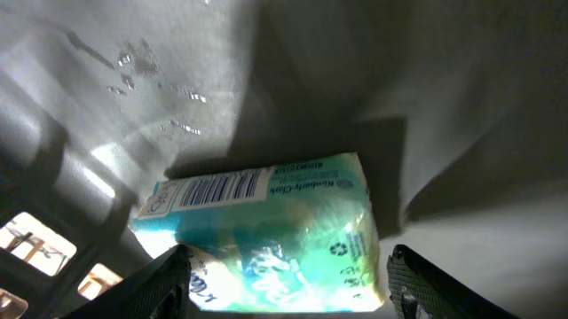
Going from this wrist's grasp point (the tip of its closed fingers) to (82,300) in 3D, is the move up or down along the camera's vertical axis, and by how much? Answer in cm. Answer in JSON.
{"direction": "down", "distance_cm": 2.3}

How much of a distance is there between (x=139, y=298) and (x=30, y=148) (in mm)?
79

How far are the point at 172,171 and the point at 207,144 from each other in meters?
0.021

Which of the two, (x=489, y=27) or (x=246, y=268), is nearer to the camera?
(x=489, y=27)

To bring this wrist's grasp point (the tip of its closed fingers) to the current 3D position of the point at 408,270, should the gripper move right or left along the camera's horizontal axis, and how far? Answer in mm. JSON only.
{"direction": "right", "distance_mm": 35}

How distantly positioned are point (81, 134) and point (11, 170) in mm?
31

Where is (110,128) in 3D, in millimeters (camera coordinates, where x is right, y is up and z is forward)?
(-60, 11, 98)

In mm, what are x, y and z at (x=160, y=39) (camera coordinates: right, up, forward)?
(-34, 32, 77)

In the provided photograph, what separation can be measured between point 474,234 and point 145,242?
11.4 centimetres

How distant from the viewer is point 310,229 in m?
0.077

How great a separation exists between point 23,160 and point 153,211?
0.059 meters

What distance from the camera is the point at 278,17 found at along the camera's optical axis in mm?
69

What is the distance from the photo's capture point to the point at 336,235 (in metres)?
0.077

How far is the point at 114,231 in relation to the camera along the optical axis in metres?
0.126

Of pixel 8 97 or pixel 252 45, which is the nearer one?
pixel 252 45

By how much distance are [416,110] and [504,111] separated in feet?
0.073

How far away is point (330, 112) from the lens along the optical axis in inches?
3.26

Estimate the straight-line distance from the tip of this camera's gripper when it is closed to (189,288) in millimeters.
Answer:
35

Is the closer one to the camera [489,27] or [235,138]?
[489,27]

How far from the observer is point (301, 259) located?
0.083 metres

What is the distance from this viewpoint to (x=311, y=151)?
0.092 metres

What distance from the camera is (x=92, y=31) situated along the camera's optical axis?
78mm

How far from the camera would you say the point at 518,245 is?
0.104 metres

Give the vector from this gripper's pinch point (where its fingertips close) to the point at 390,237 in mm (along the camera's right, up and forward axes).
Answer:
(41, 4, 16)

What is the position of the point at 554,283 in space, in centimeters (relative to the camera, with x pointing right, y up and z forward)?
(10.6, -4.9, 11.3)
